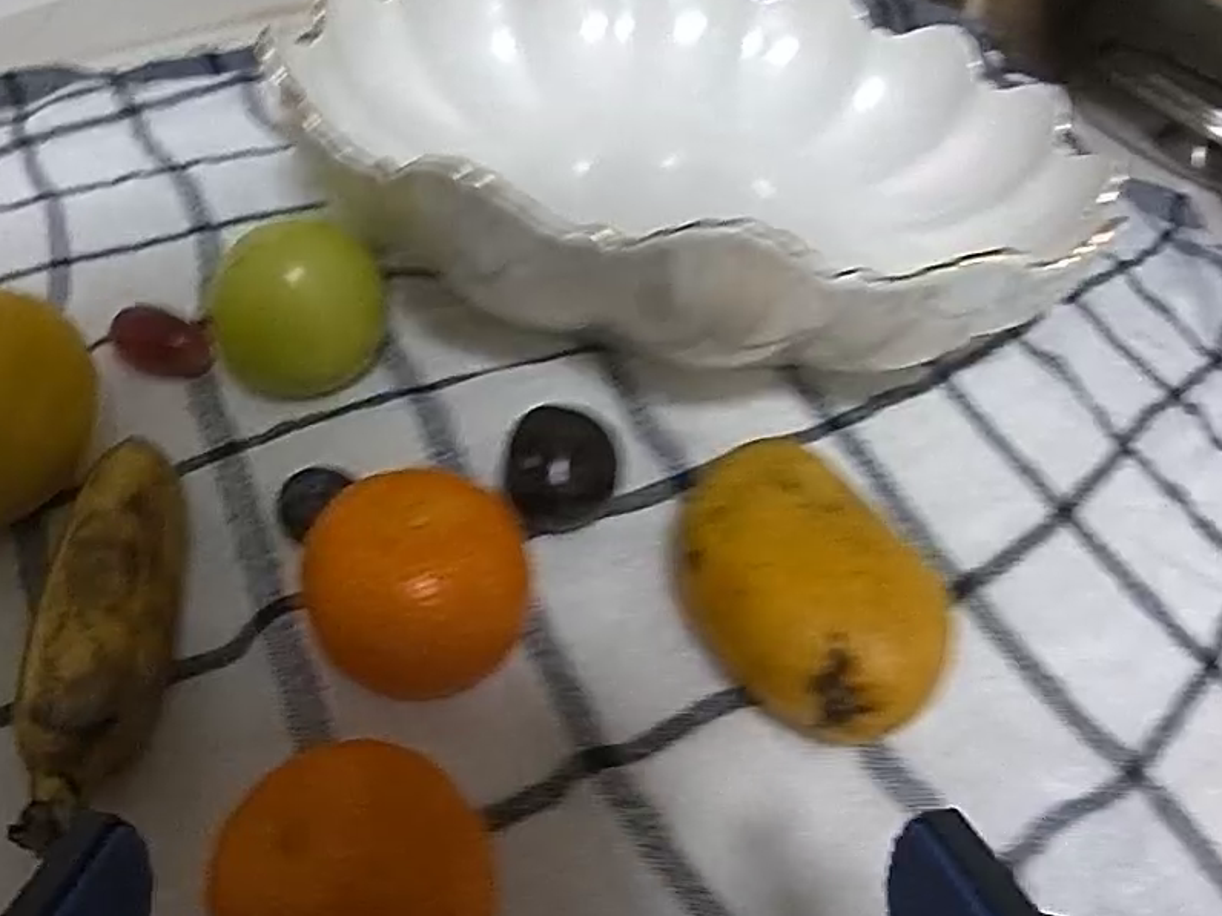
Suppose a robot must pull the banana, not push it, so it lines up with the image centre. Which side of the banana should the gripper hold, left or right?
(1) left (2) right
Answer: (2) right
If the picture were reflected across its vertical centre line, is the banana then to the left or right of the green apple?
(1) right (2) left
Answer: (1) right
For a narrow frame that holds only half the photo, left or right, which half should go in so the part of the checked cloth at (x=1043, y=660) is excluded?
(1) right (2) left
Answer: (2) left
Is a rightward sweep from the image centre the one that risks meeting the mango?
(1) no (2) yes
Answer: (2) yes
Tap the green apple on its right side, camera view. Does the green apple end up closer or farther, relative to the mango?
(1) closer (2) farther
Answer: (2) farther
